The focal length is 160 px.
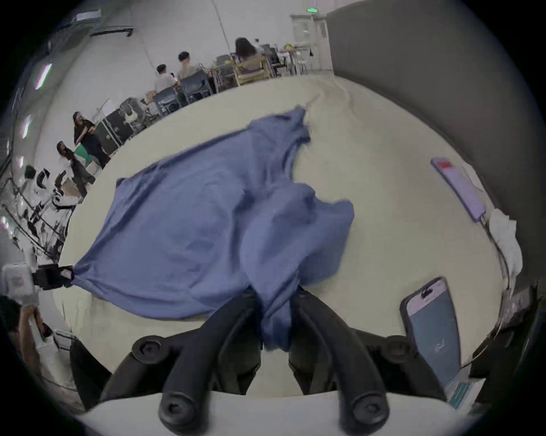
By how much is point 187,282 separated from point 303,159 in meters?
0.280

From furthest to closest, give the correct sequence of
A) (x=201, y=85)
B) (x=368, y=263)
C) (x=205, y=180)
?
1. (x=201, y=85)
2. (x=205, y=180)
3. (x=368, y=263)

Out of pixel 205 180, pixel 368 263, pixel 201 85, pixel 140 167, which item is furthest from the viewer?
pixel 201 85

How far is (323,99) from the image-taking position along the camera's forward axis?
46.3 centimetres

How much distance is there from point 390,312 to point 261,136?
14.23 inches

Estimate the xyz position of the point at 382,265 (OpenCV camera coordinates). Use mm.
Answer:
(134, 58, 164)

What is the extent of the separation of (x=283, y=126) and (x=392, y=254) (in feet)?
1.019

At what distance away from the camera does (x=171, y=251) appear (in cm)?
21.8

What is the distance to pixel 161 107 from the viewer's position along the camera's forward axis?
2.234 metres

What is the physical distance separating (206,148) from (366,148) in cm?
36.4

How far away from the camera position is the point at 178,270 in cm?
20.0

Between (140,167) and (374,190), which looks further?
(140,167)

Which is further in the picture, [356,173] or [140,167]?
[140,167]

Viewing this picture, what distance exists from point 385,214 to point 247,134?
1.005 ft

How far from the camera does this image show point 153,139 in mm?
648

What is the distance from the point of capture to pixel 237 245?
193 millimetres

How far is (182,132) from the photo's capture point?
0.544m

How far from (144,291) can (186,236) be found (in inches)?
4.72

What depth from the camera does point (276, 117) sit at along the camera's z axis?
0.339 metres

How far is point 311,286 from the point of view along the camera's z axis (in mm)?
171

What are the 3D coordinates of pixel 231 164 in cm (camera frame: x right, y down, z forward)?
(-7.9, -10.2, 29.1)

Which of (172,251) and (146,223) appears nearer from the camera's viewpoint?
(172,251)

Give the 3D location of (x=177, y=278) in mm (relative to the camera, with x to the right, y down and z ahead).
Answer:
(-134, 85, 194)
